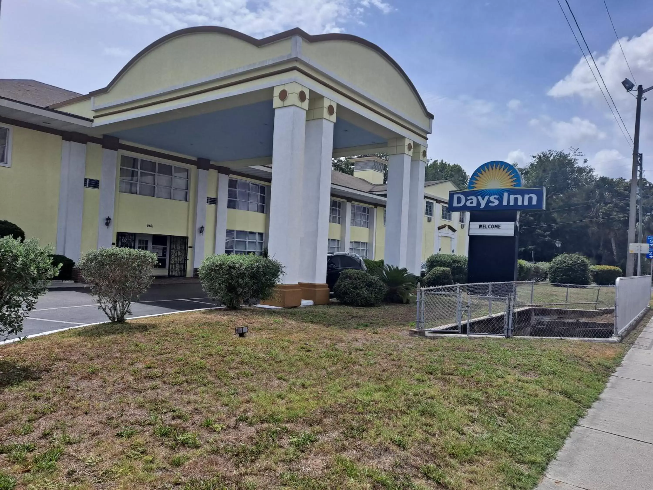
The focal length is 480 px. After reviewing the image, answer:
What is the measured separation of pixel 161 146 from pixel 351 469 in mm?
20732

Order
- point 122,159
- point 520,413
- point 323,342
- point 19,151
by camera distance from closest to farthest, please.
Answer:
point 520,413 < point 323,342 < point 19,151 < point 122,159

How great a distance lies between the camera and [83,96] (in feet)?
62.0

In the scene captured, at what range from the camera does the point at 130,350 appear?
6.70 meters

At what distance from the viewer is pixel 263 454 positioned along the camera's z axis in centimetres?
399

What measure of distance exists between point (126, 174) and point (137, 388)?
1821cm

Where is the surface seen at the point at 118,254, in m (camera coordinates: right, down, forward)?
(-3.52, 0.16, 8.05)

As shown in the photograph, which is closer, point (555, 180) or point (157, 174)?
point (157, 174)

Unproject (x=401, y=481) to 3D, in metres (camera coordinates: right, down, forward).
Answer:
(0.59, 1.85, 3.73)

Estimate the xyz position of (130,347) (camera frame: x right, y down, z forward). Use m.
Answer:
(-2.82, 1.47, 6.84)

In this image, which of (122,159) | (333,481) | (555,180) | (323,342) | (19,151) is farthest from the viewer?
(555,180)

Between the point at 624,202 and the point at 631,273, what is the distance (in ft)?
168

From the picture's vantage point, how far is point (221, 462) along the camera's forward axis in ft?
12.5

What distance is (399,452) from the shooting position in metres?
4.21

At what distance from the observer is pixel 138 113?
17.0 m

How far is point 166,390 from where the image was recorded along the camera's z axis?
17.5ft

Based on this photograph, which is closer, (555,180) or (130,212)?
(130,212)

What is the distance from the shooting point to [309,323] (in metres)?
10.2

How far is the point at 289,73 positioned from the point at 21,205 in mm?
11526

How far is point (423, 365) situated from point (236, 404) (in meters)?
3.27

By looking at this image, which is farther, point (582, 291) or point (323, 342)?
point (582, 291)

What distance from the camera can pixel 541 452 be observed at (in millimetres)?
4496

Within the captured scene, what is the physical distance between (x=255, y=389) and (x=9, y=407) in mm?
2438
